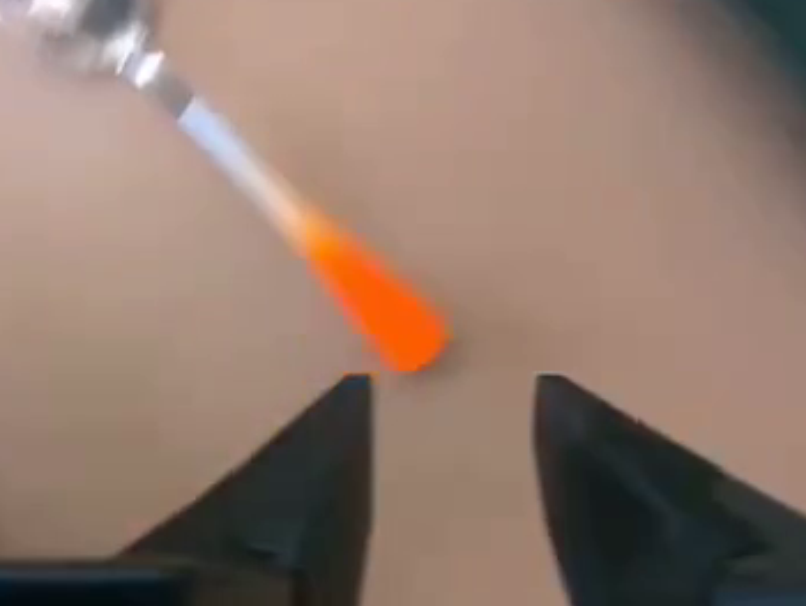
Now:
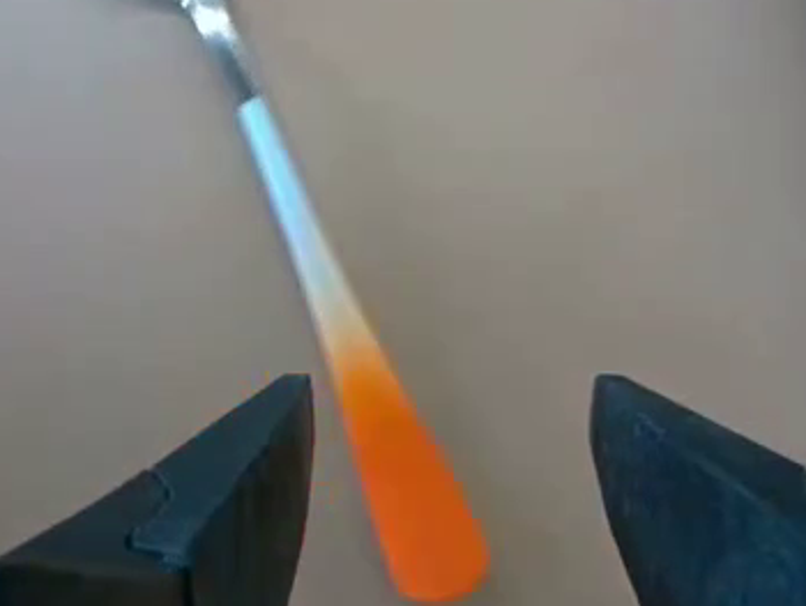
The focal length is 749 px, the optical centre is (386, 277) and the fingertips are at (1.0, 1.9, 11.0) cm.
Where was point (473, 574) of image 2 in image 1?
[440, 341]
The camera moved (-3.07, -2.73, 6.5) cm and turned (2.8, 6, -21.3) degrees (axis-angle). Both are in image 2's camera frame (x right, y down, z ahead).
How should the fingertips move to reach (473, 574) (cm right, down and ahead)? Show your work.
Match in image 1: (440, 341)
Lens distortion: small
With the camera's turn undone = (440, 341) rotated by (-2.8, -6, 21.3) degrees = (329, 378)
Disparity in y = 378 - 574 = -196 px
Pixels from centre = 378 - 277 = 101 px
Depth = (focal length * move down - pixels from centre * move ahead) / disparity = (749 * (-2.73) - 101 * 6.5) / (-196) = (-2044.77 - 656.5) / (-196) = -2701.27 / (-196) = 13.8 cm
Right of the camera = (x - centre x) * depth / focal length = (473 - 386) * 13.8 / 749 = 1.6 cm
Down from the camera = (y - centre y) * depth / focal length = (574 - 277) * 13.8 / 749 = 5.5 cm
Offset = (right, down, depth) - fingertips = (1.6, 5.5, 13.8) - (1.0, 1.9, 11.0) = (0.6, 3.6, 2.8) cm
Between the fingers? no
